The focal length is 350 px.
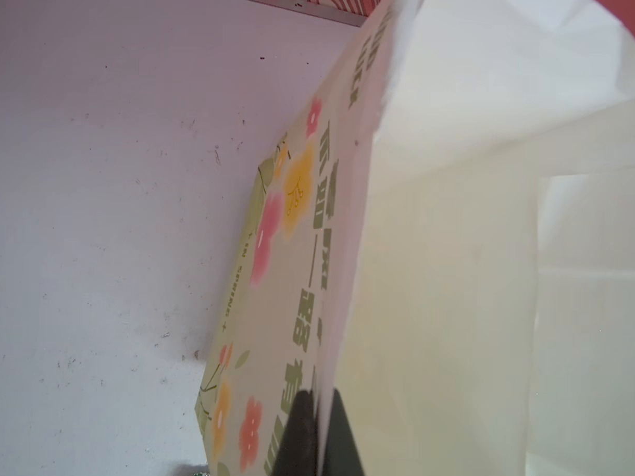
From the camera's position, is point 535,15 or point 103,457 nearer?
point 535,15

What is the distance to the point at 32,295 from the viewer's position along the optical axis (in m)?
0.320

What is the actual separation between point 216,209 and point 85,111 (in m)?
0.169

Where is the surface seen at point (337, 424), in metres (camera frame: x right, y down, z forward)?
(0.004, 0.039, 0.081)

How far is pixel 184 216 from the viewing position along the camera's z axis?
0.370 metres

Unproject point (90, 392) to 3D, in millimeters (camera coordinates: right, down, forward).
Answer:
(-207, 131, 322)

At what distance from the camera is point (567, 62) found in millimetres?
126

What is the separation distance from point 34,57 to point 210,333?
333mm

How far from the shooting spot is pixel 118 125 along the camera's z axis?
1.204 ft

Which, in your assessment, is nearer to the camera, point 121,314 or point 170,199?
point 121,314

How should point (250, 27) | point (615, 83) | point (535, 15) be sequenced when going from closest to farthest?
point (535, 15) < point (615, 83) < point (250, 27)

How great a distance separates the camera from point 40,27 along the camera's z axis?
36.2 centimetres

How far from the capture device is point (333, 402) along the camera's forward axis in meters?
0.086

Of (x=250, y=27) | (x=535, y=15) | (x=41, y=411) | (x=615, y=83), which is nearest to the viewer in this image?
(x=535, y=15)

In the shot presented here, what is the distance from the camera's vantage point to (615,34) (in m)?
0.118

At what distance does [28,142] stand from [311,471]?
1.371ft

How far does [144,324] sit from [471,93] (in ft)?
1.103

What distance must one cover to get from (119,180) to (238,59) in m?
0.197

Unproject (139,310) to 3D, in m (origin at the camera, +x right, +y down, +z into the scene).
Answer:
(-0.175, 0.066, 0.344)

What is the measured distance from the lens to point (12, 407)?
0.304m

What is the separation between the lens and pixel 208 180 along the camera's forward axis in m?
0.384

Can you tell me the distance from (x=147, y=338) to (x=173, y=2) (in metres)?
0.368
